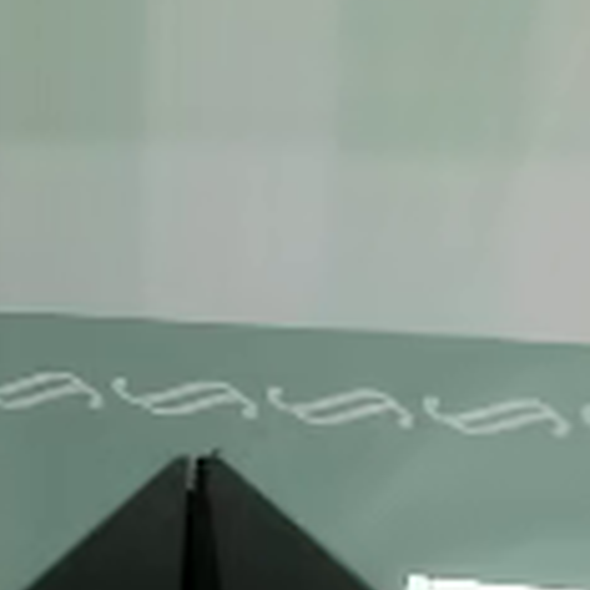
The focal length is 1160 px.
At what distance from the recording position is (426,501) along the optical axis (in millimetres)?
290

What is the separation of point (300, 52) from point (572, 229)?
0.074 m

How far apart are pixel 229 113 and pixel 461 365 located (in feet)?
0.268

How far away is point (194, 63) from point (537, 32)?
7.3 centimetres

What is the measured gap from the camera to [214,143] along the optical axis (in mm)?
255

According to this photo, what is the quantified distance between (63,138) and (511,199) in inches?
3.98

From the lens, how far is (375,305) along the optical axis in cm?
27.1

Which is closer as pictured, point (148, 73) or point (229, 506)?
point (229, 506)

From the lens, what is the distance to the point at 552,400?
283mm

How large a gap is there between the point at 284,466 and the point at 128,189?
80mm

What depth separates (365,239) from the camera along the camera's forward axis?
0.265 m

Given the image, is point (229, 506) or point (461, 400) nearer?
point (229, 506)

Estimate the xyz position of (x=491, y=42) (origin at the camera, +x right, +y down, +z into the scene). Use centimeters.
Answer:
(4.2, -5.4, 25.0)

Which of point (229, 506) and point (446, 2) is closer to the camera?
point (229, 506)

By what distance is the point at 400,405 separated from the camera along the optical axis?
0.920ft

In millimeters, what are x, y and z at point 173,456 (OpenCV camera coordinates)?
(-30, 40, 283)

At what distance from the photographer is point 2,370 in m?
0.273

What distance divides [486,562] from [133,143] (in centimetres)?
13.8

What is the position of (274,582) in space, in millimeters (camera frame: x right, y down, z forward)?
(-3, 35, 144)

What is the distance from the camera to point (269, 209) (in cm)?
26.1

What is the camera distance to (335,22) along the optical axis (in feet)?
0.808
